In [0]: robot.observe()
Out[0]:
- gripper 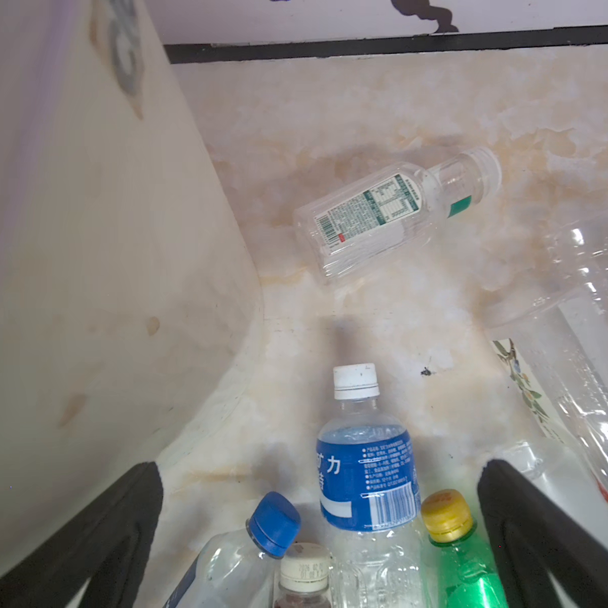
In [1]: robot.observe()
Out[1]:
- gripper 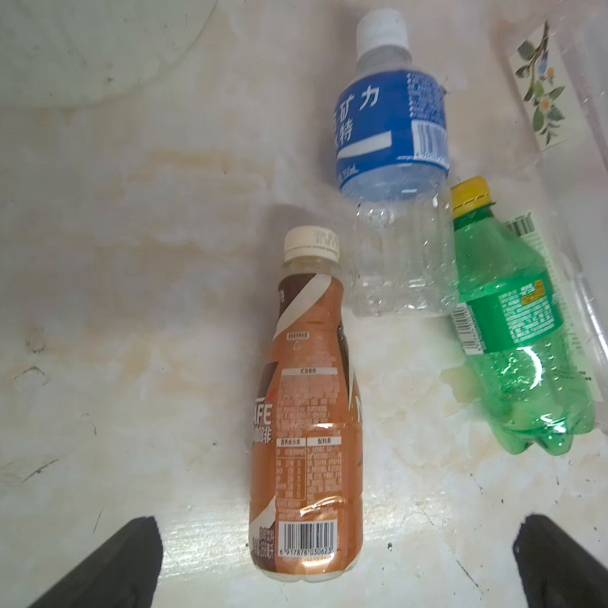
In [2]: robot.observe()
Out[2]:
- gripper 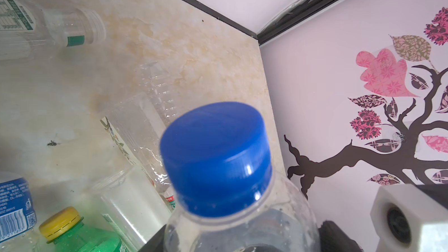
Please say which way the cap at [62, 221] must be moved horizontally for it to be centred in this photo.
right
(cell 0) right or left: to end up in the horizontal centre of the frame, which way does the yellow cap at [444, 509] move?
left
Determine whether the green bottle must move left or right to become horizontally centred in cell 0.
left
